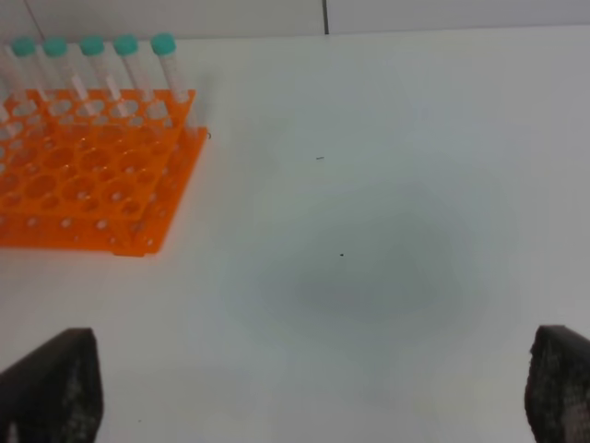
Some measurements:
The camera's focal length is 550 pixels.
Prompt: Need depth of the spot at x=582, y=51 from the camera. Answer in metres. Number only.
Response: 0.623

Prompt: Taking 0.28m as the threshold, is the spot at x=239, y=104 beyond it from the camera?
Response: Yep.

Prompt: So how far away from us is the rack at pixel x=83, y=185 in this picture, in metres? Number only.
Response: 0.492

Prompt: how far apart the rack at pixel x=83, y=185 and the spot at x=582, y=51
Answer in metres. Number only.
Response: 0.546

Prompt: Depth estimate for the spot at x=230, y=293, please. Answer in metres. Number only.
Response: 0.452

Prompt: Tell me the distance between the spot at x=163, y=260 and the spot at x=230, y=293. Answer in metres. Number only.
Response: 0.074

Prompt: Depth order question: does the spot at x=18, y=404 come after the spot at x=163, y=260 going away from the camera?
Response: Nope.

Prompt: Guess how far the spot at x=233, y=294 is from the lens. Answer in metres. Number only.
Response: 0.451

